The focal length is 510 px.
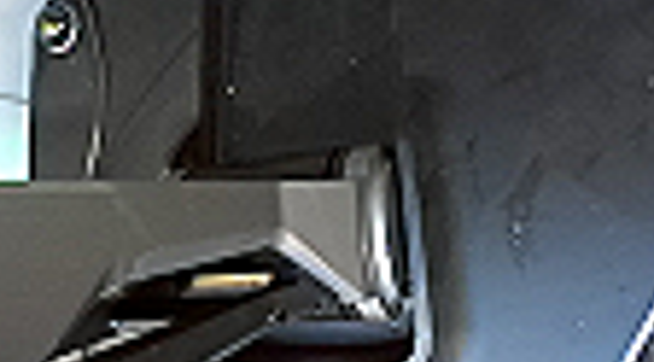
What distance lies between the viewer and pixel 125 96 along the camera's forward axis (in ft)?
1.692

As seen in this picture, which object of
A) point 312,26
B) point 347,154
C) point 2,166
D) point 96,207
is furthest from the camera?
point 2,166

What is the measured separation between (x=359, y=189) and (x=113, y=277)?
7.79 inches

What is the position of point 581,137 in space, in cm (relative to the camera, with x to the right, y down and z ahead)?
(18.0, -3.1, 36.9)

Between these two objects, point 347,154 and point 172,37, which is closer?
point 347,154

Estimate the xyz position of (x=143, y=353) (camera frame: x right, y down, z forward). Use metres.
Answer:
(-0.061, 0.057, 0.167)

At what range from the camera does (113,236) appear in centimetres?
14.5

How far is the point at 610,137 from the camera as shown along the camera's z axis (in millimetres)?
363

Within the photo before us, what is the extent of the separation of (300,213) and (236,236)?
0.189 feet

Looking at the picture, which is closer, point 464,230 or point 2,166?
point 464,230

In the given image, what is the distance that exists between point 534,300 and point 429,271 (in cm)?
7.5

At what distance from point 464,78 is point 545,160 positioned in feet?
0.286

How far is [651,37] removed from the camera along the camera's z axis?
0.362 meters

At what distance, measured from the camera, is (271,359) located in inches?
16.92

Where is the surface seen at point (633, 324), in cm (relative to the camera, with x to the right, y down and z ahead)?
(20.4, 9.5, 34.6)

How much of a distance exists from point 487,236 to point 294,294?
176 mm

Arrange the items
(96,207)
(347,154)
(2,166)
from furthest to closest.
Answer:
1. (2,166)
2. (347,154)
3. (96,207)

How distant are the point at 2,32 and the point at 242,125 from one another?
1.197ft

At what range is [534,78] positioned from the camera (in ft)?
1.262

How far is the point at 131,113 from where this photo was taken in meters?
0.510

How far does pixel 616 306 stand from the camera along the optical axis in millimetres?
350

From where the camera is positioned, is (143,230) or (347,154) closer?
(143,230)

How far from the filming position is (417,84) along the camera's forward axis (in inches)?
16.29
